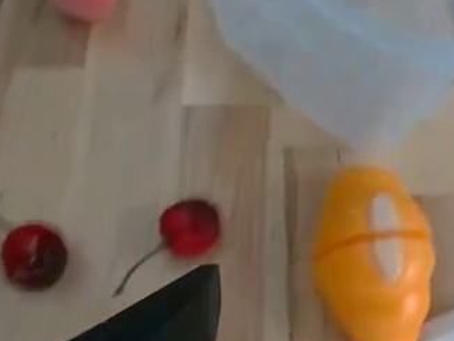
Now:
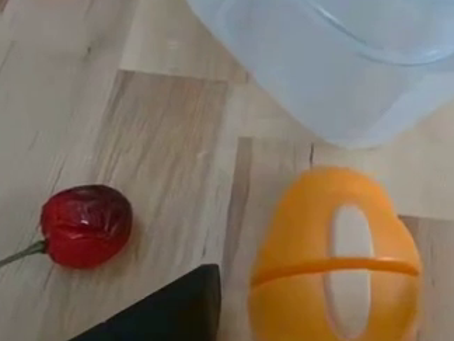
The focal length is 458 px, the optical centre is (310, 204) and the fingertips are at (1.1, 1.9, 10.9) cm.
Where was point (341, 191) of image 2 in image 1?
[372, 186]
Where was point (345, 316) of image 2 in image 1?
[386, 270]
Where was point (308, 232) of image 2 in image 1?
[354, 216]
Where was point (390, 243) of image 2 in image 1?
[409, 218]
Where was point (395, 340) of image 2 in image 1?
[419, 283]
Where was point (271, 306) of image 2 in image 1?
[336, 268]
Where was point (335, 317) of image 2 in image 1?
[379, 272]
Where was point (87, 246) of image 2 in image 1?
[197, 242]
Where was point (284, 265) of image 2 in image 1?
[341, 239]
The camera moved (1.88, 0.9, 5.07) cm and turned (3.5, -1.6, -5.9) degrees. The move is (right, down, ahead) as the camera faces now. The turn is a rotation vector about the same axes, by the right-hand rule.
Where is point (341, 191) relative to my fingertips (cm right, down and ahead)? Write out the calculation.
Same point in image 1: (372, 186)
Lens distortion: small
With the camera's turn undone = (372, 186) rotated by (-3.5, 1.6, 5.9) degrees = (385, 221)
Shift in x = 385 − 341 = 44 px
Pixels from centre = 385 − 310 = 75 px
Depth = (focal length × move right − pixels from centre × move ahead) / shift = (458 × 1.88 − 75 × 5.07) / 44 = (861.04 − 380.25) / 44 = 480.79 / 44 = 10.9 cm
Right of the camera = (x − centre x) × depth / focal length = (341 − 310) × 10.9 / 458 = 0.7 cm
Down from the camera = (y − centre y) × depth / focal length = (191 − 204) × 10.9 / 458 = -0.3 cm
From the fingertips = (right, down, depth) − fingertips = (0.7, -0.3, 10.9) − (1.1, 1.9, 10.9) = (-0.4, -2.2, 0.0) cm
Between the fingers? no
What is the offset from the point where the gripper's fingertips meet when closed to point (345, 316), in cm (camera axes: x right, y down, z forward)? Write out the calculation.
Same point in image 1: (386, 270)
Lens distortion: small
With the camera's turn undone = (386, 270) rotated by (-3.5, 1.6, 5.9) degrees = (391, 307)
Shift in x = 391 − 345 = 46 px
Pixels from centre = 391 − 310 = 81 px
Depth = (focal length × move right − pixels from centre × move ahead) / shift = (458 × 1.88 − 81 × 5.07) / 46 = (861.04 − 410.67) / 46 = 450.37 / 46 = 9.8 cm
Right of the camera = (x − centre x) × depth / focal length = (345 − 310) × 9.8 / 458 = 0.7 cm
Down from the camera = (y − centre y) × depth / focal length = (316 − 204) × 9.8 / 458 = 2.4 cm
From the fingertips = (right, down, depth) − fingertips = (0.7, 2.4, 9.8) − (1.1, 1.9, 10.9) = (-0.4, 0.5, -1.1) cm
Between the fingers? yes
